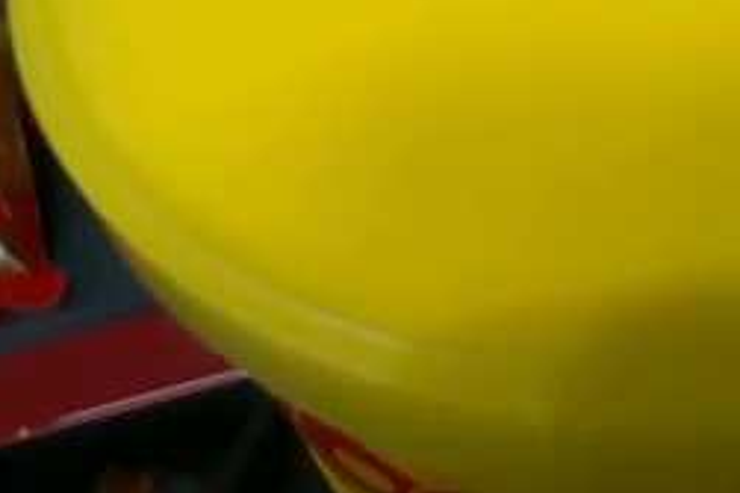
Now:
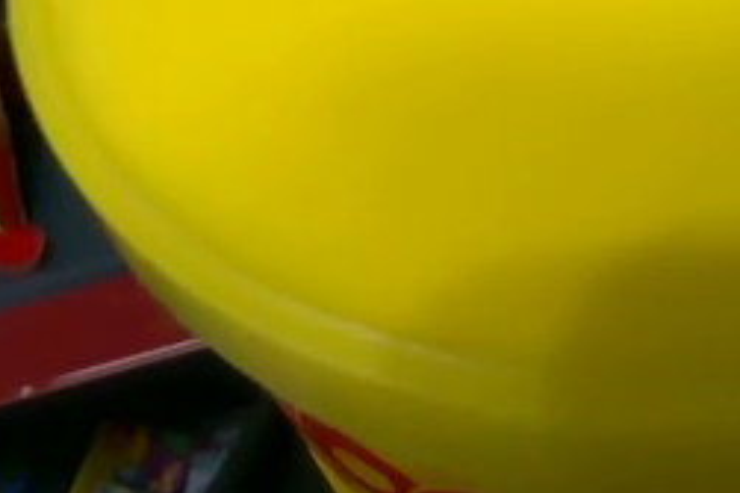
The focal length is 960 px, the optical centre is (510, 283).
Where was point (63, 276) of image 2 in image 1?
[82, 315]
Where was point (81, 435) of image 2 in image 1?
[87, 475]
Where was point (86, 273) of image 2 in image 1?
[107, 312]
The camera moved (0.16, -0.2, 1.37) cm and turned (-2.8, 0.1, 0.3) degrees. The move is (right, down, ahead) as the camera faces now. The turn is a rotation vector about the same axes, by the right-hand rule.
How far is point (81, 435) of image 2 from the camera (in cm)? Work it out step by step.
In image 1: (87, 475)
Lens distortion: small
Corrected for the turn = (87, 475) rotated by (2.8, -0.1, -0.3) degrees = (90, 429)
Parallax in x = 90 - 81 = 9 px, too small to triangulate
Depth by eye ≈ 85.6 cm
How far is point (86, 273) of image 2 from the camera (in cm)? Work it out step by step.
In image 1: (107, 312)
Lens distortion: small
Corrected for the turn = (107, 312) rotated by (2.8, -0.1, -0.3) degrees = (105, 267)
Parallax in x = 105 - 86 = 19 px
Pixels from centre = 105 - 510 = -405 px
Depth = (focal length * move right - pixels from centre * move ahead) / parallax = (960 * 0.16 - (-405) * 1.37) / 19 = (153.6 - (-554.85)) / 19 = 708.45 / 19 = 37.3 cm
